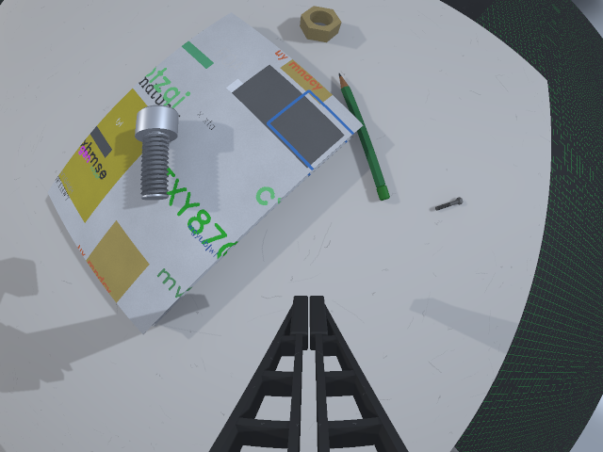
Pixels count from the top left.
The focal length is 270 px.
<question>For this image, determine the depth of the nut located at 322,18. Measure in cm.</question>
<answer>15.8 cm</answer>
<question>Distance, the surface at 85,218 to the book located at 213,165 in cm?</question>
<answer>9.6 cm</answer>
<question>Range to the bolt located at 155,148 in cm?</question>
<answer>12.1 cm</answer>
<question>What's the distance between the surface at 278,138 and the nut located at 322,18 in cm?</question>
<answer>11.2 cm</answer>
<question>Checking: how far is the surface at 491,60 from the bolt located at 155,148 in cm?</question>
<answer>29.1 cm</answer>
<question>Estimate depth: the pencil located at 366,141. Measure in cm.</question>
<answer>15.8 cm</answer>
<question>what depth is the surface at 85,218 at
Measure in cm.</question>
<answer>13.3 cm</answer>
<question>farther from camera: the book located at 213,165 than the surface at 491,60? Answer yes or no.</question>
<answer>No</answer>
